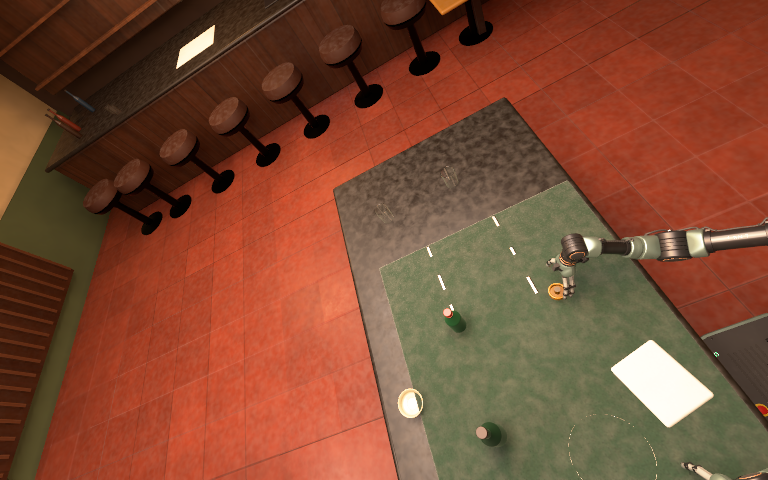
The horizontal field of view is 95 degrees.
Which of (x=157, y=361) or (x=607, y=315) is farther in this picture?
(x=157, y=361)

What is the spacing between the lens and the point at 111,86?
4.65 meters

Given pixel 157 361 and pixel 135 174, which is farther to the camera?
pixel 135 174

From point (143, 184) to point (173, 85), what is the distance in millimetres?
1151

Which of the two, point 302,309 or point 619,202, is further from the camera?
point 302,309

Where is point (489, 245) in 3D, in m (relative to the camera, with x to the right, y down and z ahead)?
(0.491, 0.026, 1.651)

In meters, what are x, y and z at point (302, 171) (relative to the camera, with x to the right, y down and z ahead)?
(-0.894, -0.751, 3.891)

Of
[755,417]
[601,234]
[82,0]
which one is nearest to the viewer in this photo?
[755,417]

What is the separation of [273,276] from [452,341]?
88.40 inches

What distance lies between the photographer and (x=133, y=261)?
4.47 m

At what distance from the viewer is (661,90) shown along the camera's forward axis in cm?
257.5

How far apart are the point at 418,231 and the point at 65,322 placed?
15.394 feet

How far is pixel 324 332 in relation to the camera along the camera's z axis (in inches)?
110.31

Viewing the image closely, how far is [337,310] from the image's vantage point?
9.345ft

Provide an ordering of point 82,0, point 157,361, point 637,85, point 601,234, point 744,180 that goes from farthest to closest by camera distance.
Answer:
point 82,0
point 157,361
point 637,85
point 744,180
point 601,234

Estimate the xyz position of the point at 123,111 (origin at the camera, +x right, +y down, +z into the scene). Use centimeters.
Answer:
(-291.9, -144.0, 397.6)

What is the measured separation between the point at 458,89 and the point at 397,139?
76.6 cm

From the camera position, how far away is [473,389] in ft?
4.57

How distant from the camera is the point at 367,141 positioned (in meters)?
3.67

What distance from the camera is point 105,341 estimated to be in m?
3.93

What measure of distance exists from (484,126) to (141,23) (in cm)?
447.6

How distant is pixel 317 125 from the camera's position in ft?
13.50

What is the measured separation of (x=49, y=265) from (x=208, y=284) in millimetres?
2274
